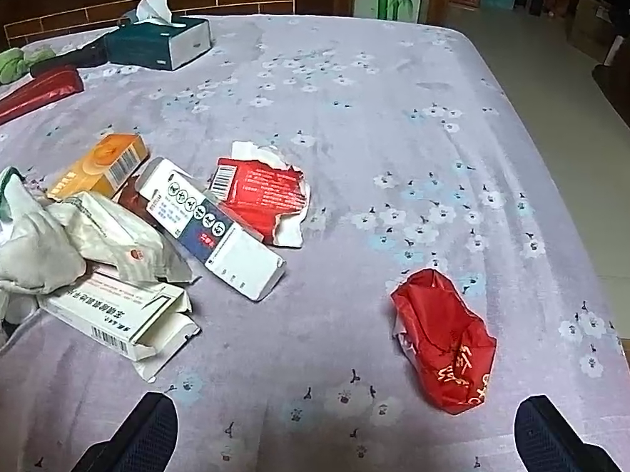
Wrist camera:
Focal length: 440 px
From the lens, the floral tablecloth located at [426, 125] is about 44.4 centimetres away.
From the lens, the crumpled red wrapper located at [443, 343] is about 23.9 centimetres away.
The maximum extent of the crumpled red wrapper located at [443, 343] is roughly 8.5 centimetres.
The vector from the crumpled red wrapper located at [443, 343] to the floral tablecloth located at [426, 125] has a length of 28.7 centimetres.
